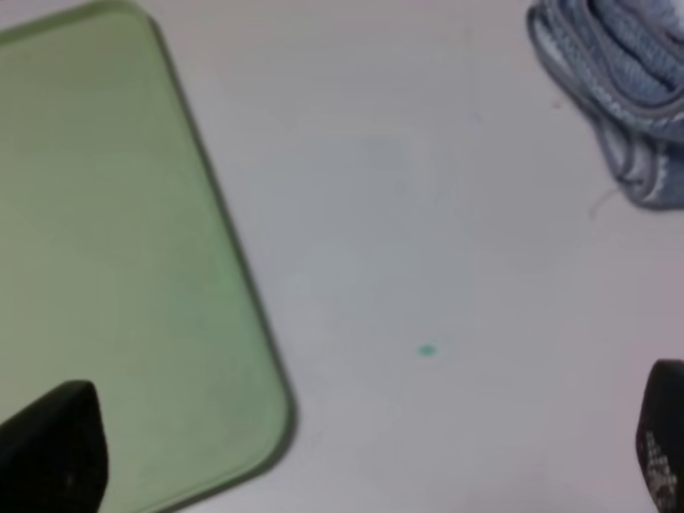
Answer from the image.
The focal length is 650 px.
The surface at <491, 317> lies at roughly 0.401 metres from the camera.
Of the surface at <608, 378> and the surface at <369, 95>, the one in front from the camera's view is the surface at <608, 378>.
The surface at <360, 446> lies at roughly 0.373 metres from the camera.
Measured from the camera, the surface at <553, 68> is 0.455 metres away.
